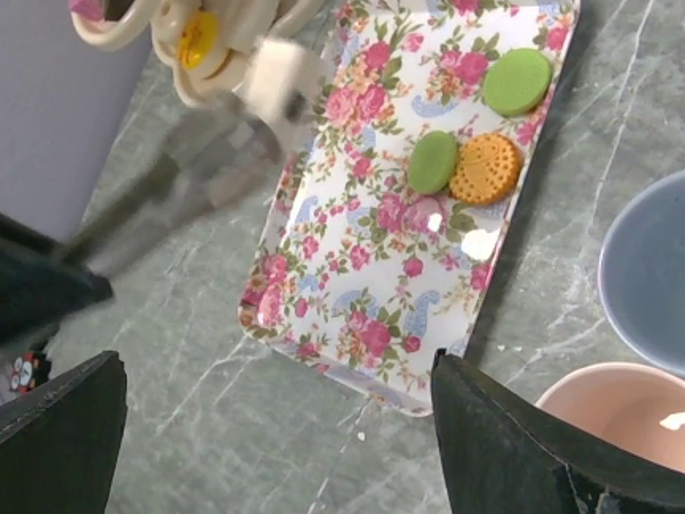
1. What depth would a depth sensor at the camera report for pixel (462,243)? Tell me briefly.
Close to 16.7 inches.
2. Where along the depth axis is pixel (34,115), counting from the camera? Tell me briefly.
About 29.0 inches.
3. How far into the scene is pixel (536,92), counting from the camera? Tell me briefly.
Roughly 16.1 inches.
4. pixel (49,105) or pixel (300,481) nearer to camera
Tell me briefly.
Pixel (300,481) is nearer.
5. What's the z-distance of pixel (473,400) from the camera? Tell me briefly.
4.5 inches.
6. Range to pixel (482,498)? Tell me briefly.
Maybe 4.2 inches.
